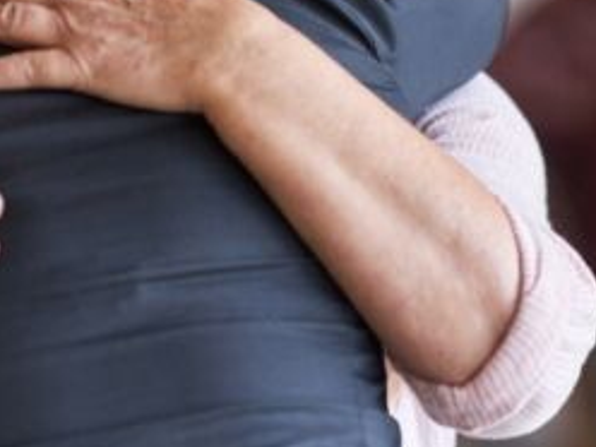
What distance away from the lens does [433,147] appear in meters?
1.01

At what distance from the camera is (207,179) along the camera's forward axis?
3.16 ft

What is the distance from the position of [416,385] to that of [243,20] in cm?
18

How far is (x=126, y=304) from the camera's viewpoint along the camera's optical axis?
934mm

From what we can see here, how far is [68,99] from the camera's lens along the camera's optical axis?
0.97m

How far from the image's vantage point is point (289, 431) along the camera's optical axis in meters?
0.94

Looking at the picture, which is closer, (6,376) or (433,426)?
(6,376)

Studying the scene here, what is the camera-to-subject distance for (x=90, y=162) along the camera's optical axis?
0.95 meters

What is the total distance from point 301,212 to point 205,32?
0.28 feet

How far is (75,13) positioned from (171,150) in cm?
7

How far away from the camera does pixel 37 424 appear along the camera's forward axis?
0.93 meters

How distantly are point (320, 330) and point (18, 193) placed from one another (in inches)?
5.3

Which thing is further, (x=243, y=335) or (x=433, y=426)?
(x=433, y=426)

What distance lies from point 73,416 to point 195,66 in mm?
152

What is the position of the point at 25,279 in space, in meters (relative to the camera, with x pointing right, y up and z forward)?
(-0.11, -0.02, 0.94)

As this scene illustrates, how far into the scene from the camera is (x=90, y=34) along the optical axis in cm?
97

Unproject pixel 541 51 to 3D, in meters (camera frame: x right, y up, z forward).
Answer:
(0.35, 0.25, 3.35)

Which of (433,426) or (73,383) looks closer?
(73,383)

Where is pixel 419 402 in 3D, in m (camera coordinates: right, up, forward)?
(0.06, -0.08, 1.08)

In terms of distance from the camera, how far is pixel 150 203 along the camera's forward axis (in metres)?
0.95
